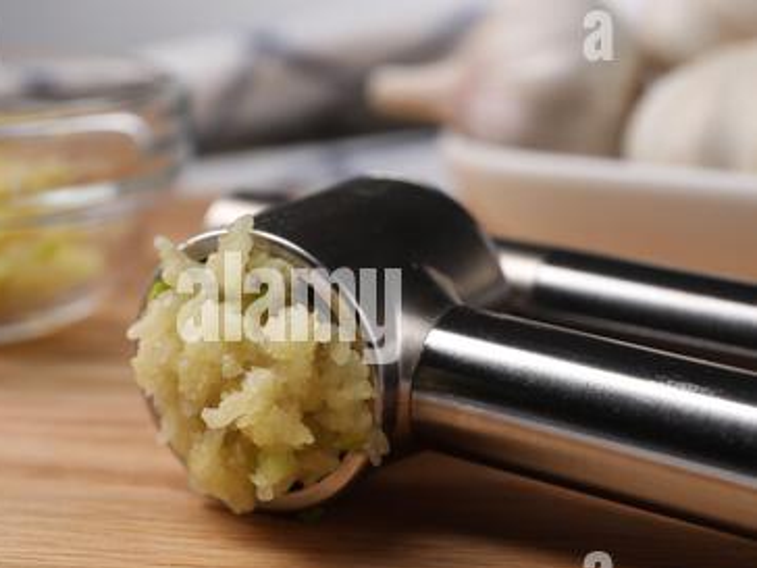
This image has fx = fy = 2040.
Q: the depth at the perforated press head?
[1] 24.7 centimetres [2] 35.2 centimetres
A: [1] 24.7 centimetres
Q: Edge to edge, how wide is the perforated press head?
[1] 6.3 centimetres [2] 10.9 centimetres [3] 3.6 centimetres
A: [3] 3.6 centimetres
